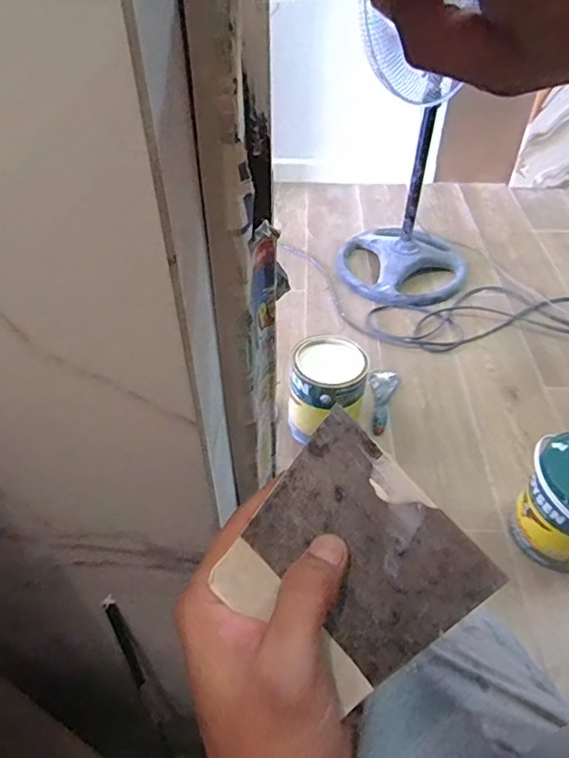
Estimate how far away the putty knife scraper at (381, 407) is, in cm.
129.6
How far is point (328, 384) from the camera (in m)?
1.10
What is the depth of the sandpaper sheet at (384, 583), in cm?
23.9
